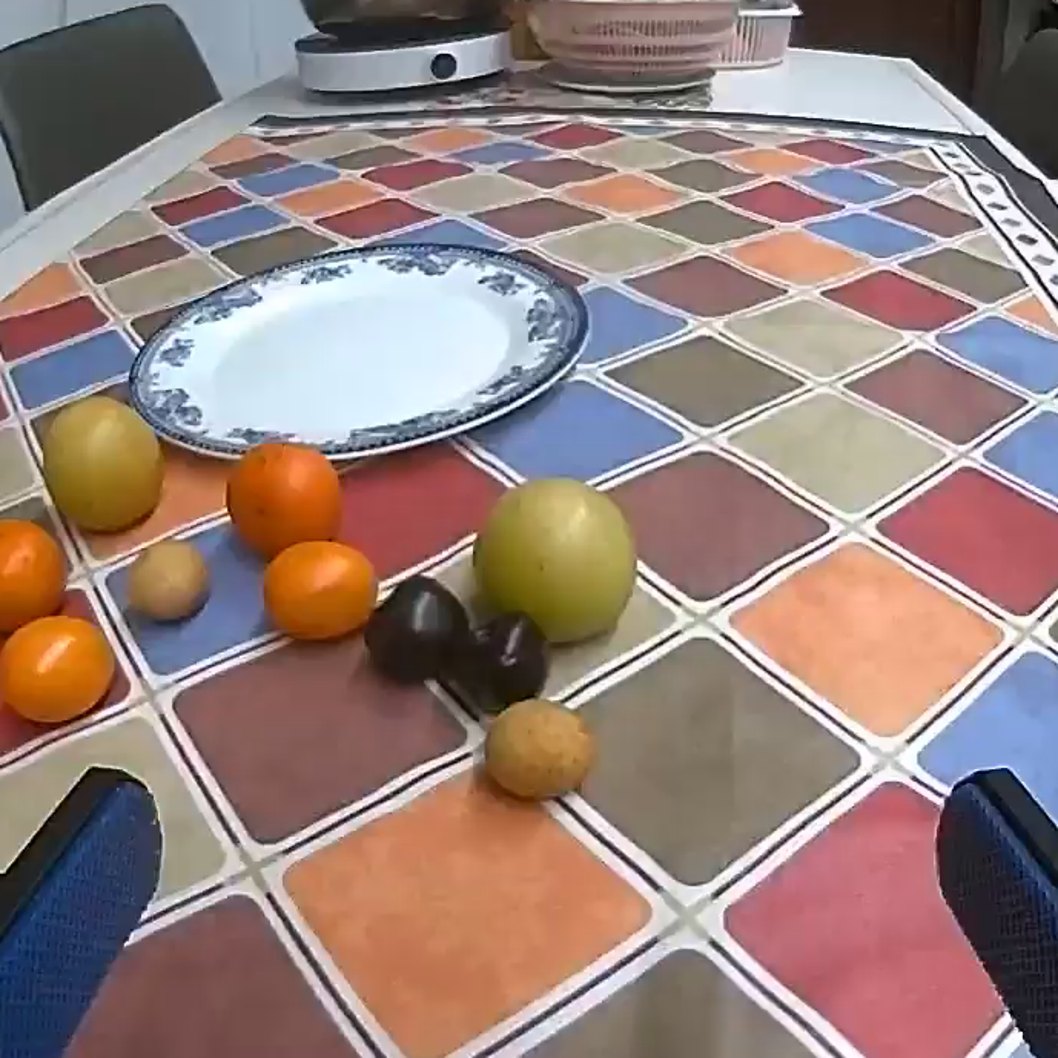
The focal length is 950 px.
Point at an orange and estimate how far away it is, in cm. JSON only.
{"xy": [317, 590], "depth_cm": 27.4}
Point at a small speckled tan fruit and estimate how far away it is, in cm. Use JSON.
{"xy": [538, 750], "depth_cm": 22.8}
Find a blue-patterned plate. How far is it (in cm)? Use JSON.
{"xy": [360, 347], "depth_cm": 44.5}
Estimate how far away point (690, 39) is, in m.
0.855
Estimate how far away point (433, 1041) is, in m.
0.182
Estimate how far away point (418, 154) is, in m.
0.740
